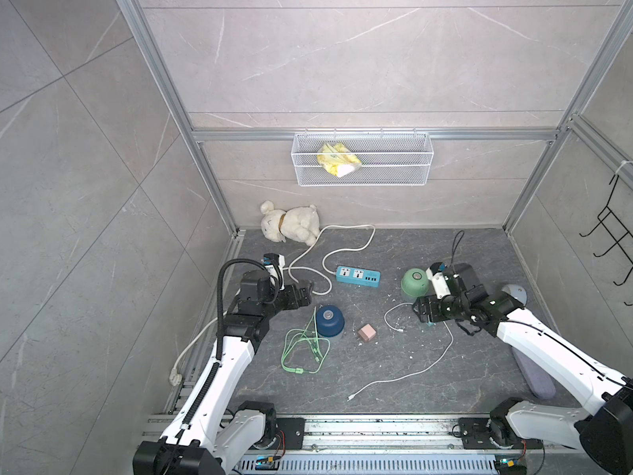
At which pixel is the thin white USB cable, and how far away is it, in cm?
(446, 325), 94.6 cm
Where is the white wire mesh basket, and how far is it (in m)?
(385, 155), 0.928 m
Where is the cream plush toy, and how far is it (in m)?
(304, 228), 1.107 m
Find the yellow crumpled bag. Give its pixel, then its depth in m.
(337, 158), 0.865 m
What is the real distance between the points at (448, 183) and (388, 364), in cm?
69.9
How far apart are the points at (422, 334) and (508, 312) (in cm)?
42.1
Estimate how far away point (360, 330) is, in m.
0.914
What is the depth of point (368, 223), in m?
1.268
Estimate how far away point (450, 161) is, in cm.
103.3
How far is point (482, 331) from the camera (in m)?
0.940
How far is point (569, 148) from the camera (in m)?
0.931
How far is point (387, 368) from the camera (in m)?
0.861
